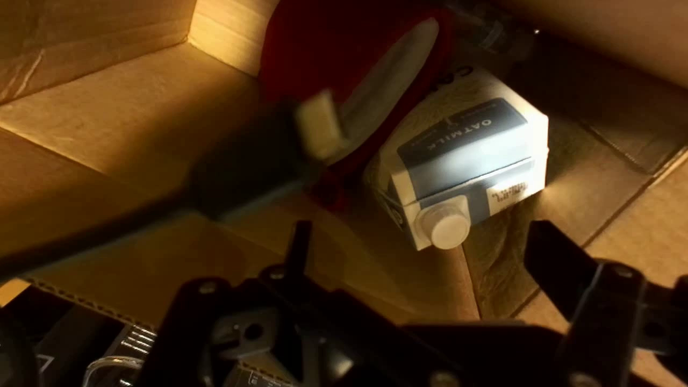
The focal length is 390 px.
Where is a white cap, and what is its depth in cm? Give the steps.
Pixel: (445, 222)
Edge pixels: (430, 240), (460, 210)
Size in pixels = sqrt((460 - 430)^2 + (240 - 210)^2) = 42 px
Actual size: about 2.5 cm
Depth = focal length * actual size / size in pixels = 390 * 2.5 / 42 = 23.2 cm
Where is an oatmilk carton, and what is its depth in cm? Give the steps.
Pixel: (457, 165)
Edge pixels: (395, 221), (529, 103)
Size in pixels = sqrt((529 - 395)^2 + (221 - 103)^2) = 179 px
Actual size: about 10.6 cm
Depth = focal length * actual size / size in pixels = 390 * 10.6 / 179 = 23.1 cm
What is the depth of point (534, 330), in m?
0.095
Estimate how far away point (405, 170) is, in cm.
23.3
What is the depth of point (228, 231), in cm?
21.0
